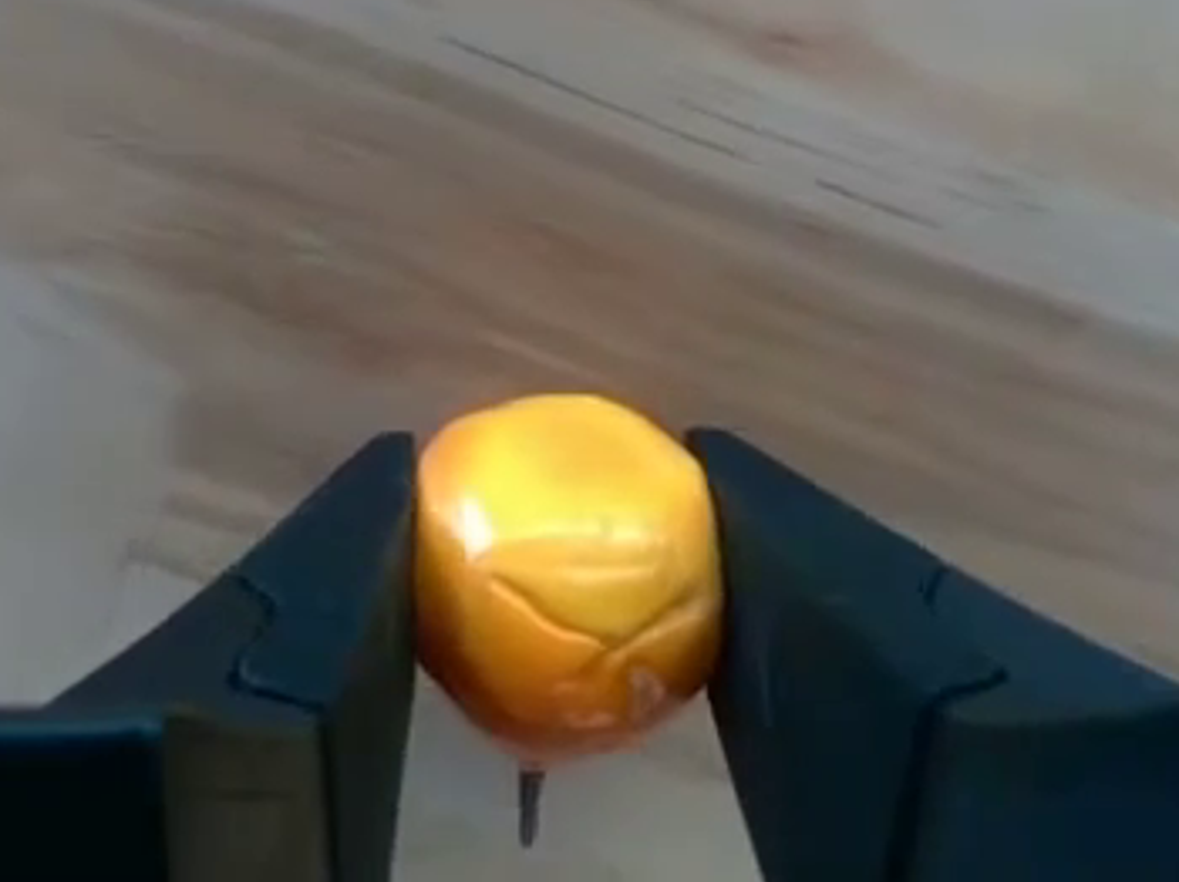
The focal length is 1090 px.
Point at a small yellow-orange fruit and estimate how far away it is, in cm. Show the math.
Position in the image: (570, 570)
Edge pixels: (569, 395), (569, 755)
Span in pixels = 755 - 395 = 360 px
True span ≈ 3.0 cm
Distance from the camera = focal length · true span / span in pixels = 1090 · 3.0 / 360 = 9.1 cm
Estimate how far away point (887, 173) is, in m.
0.110
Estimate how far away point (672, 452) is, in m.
0.095
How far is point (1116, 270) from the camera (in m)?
0.110
